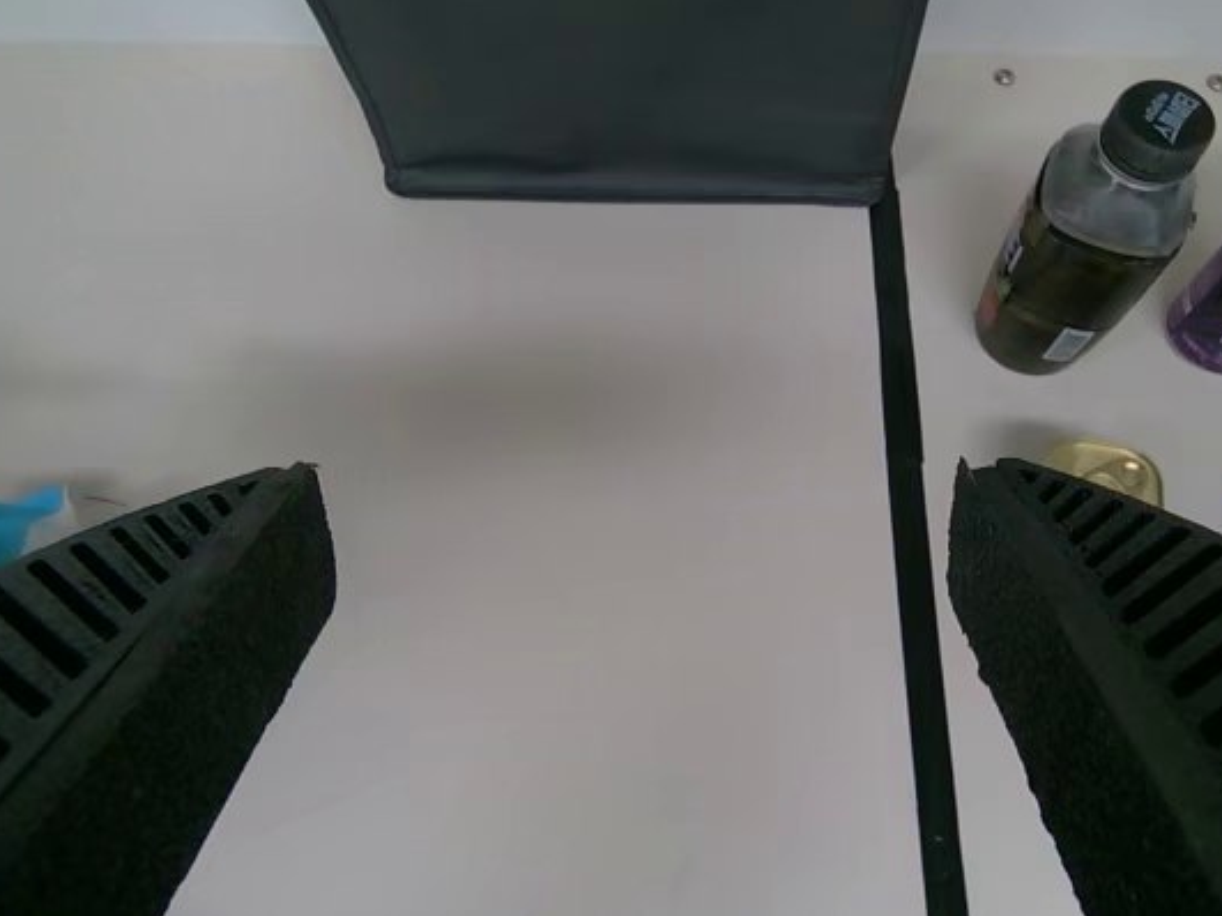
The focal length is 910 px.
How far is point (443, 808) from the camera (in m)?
0.402
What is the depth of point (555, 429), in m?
0.482
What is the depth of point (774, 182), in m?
0.535
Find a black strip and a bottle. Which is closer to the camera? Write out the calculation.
Black strip: pixel (896, 406), depth ≈ 49.0 cm
Bottle: pixel (1105, 217), depth ≈ 38.5 cm
Comparison: 38.5 < 49.0
Closer to the camera: bottle
